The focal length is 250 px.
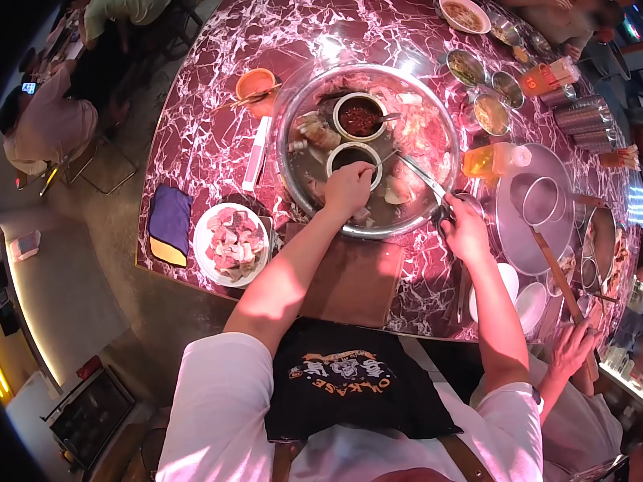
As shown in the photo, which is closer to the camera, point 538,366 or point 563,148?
point 538,366

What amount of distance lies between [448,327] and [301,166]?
1.936ft

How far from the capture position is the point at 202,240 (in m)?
0.506

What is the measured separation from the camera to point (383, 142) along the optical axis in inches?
21.35

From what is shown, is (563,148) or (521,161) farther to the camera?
(563,148)

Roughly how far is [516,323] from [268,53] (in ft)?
2.716

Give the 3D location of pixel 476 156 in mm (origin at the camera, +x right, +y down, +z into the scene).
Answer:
(371, -212, 492)

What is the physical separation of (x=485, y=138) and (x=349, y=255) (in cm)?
49.5

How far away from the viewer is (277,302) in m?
0.354

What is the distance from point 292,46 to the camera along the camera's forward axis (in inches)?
19.59

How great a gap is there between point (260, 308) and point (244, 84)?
1.472 ft

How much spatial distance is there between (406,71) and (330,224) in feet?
1.537

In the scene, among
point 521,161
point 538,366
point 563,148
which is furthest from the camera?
point 563,148

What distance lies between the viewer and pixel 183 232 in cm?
56.3

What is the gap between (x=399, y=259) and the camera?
1.883ft

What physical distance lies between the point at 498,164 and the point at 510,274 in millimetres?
308

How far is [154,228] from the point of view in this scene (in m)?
0.567

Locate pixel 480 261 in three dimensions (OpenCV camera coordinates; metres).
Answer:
(0.276, 0.034, 0.367)

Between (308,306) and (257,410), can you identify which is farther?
(308,306)

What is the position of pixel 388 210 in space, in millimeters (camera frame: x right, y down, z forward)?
(158, -73, 568)

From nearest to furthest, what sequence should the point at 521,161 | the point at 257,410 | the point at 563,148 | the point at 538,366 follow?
the point at 257,410 → the point at 521,161 → the point at 538,366 → the point at 563,148

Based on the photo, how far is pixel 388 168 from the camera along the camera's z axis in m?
0.547

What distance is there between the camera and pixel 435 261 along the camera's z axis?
576 millimetres
